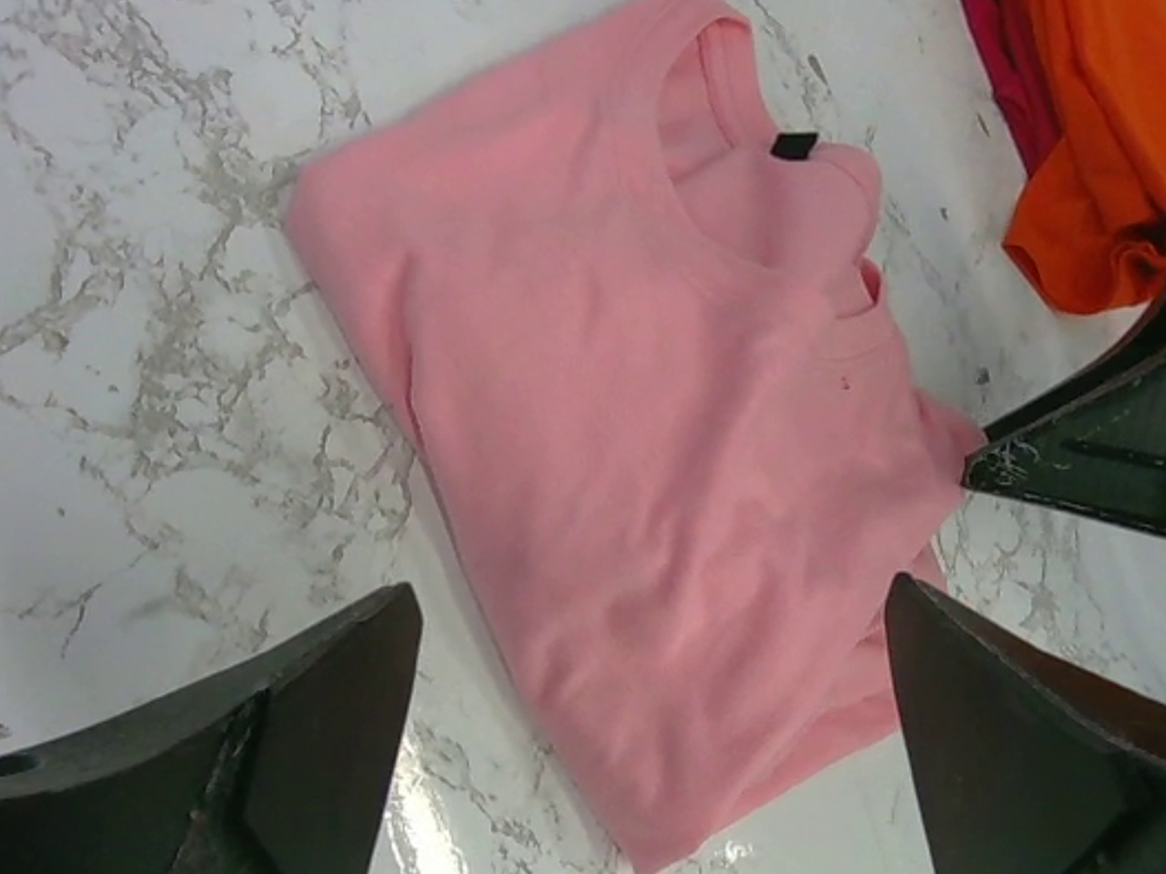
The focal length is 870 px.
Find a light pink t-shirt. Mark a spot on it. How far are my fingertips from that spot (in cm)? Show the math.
Where the fingertips would meet: at (648, 605), depth ≈ 14.9 cm
Light pink t-shirt: at (613, 310), depth ≈ 26.4 cm
Ahead = object depth - fingertip depth = 26.4 - 14.9 = 11.5 cm
Right of the fingertips ≈ -1.2 cm
Down from the fingertips ≈ -7.5 cm
Distance = sqrt(ahead^2 + right^2 + down^2) = sqrt(11.5^2 + (-1.2)^2 + (-7.5)^2) = 13.8 cm
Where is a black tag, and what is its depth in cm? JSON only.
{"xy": [790, 144], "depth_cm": 32.2}
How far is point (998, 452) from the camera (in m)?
0.312
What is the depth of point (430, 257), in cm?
24.4
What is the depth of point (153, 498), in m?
0.207
